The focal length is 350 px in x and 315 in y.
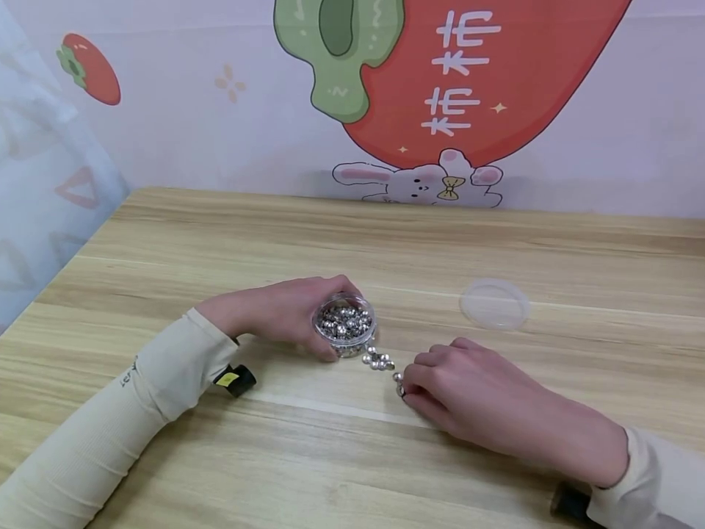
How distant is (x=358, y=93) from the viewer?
0.41m

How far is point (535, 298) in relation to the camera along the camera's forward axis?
423 millimetres

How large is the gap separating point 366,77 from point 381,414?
40.0 cm

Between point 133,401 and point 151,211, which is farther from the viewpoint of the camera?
point 151,211

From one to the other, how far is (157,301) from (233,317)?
0.20 metres

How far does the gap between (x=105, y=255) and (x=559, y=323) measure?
60.5 centimetres

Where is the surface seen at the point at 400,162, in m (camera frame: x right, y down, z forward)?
(0.065, -0.154, 0.477)

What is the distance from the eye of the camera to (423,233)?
50.1cm

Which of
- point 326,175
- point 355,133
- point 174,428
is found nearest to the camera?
point 174,428

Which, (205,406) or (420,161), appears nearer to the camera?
(205,406)

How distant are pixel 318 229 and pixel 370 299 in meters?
0.15

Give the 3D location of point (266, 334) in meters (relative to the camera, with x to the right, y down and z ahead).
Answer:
(-0.079, 0.072, 0.313)

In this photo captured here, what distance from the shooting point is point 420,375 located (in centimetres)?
29.5

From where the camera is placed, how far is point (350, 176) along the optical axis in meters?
0.51

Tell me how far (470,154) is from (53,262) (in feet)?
2.03

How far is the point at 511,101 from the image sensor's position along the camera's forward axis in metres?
0.40

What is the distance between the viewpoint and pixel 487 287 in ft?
1.43

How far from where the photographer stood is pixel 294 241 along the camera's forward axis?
49.6cm

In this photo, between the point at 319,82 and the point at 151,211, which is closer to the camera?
the point at 319,82

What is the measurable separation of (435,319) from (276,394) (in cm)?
20.1

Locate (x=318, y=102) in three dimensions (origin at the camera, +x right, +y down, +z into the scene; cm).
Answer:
(-4.2, -22.0, 42.1)

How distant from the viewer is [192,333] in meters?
0.28

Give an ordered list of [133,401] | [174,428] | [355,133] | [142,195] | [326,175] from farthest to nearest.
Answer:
[142,195], [326,175], [355,133], [174,428], [133,401]
